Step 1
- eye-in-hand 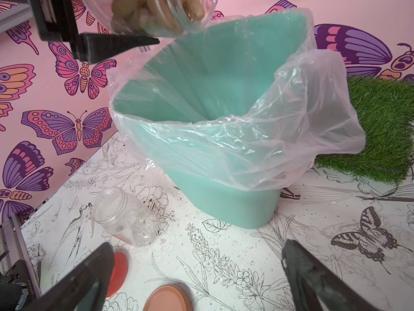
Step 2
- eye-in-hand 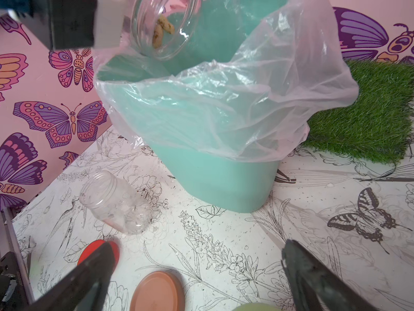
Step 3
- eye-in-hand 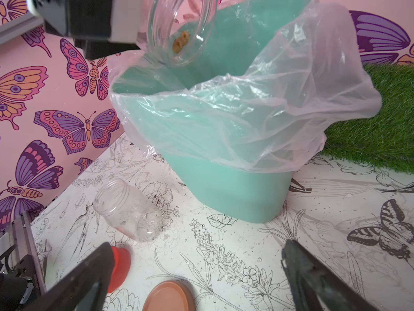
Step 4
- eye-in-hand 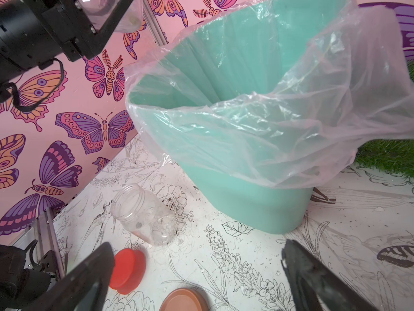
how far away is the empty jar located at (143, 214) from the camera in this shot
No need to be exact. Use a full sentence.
Along the camera's viewing axis, the empty jar located at (143, 214) is 29 centimeters out.
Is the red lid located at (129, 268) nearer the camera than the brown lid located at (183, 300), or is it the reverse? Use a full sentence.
Out of the red lid located at (129, 268) and the brown lid located at (183, 300), closest to the camera is the brown lid.
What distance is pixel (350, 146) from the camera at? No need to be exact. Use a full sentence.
Pixel (350, 146) appears at a camera distance of 13 centimeters.
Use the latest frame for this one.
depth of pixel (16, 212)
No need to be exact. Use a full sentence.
Relative to the camera, pixel (16, 212) sits at a depth of 55 centimeters.
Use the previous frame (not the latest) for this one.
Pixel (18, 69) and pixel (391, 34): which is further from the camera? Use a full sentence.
Comparing pixel (18, 69) with pixel (391, 34), the object at greater depth is pixel (18, 69).
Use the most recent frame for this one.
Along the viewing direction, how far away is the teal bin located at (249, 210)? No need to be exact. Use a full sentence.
The distance from the camera to the teal bin located at (249, 210) comes out to 26 centimeters.
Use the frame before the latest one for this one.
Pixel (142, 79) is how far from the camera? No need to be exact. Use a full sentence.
The depth of pixel (142, 79) is 24 centimeters.
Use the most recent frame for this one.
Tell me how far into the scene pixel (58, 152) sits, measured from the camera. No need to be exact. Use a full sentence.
The depth of pixel (58, 152) is 59 centimeters.
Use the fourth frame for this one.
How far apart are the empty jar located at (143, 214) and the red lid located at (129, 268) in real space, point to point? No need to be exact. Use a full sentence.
The actual distance between the empty jar located at (143, 214) and the red lid located at (129, 268) is close to 12 centimeters.
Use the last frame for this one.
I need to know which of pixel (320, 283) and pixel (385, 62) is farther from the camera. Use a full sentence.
Comparing how far pixel (320, 283) and pixel (385, 62) are from the camera, the farther is pixel (385, 62).
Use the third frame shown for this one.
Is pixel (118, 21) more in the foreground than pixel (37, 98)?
yes
